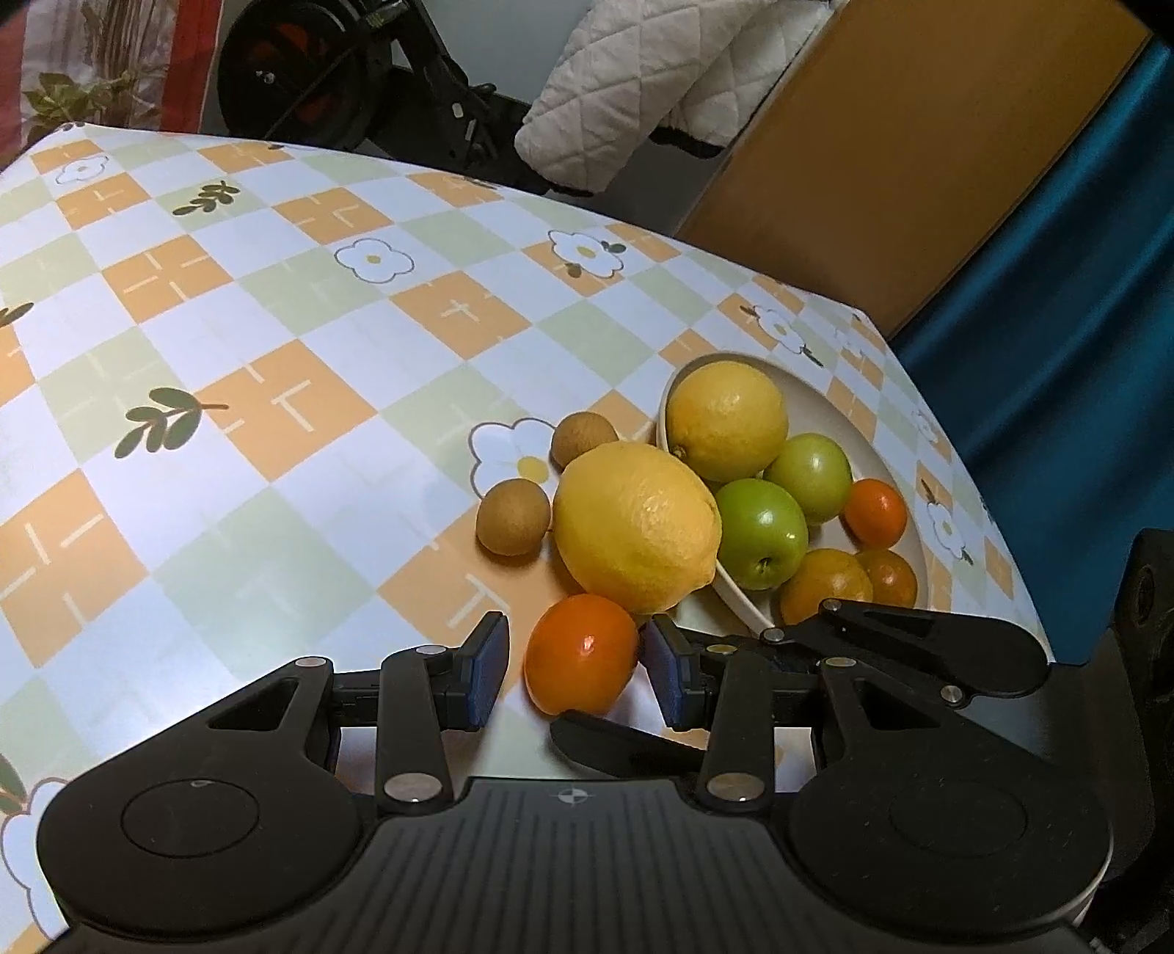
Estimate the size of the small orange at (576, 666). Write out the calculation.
Real size ≈ 3.8 cm
Endpoints: (562, 711), (600, 596)
Size in pixels = √((600 - 562)² + (711 - 596)²) = 121 px
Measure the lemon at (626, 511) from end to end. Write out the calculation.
Real size ≈ 5.8 cm
Endpoints: (587, 451), (682, 597)
Size in pixels = √((682 - 587)² + (597 - 451)²) = 174 px
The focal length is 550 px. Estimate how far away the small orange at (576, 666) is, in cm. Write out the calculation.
Distance = focal length × real size / size in pixels = 550 × 3.8 / 121 = 17.3 cm
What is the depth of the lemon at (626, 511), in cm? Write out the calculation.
Distance = focal length × real size / size in pixels = 550 × 5.8 / 174 = 18.3 cm
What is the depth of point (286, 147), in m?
0.295
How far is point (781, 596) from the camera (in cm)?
22.9
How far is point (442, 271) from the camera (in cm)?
27.9
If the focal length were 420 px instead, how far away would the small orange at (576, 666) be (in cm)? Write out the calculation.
Distance = focal length × real size / size in pixels = 420 × 3.8 / 121 = 13.2 cm
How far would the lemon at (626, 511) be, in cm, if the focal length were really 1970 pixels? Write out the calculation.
Distance = focal length × real size / size in pixels = 1970 × 5.8 / 174 = 65.7 cm
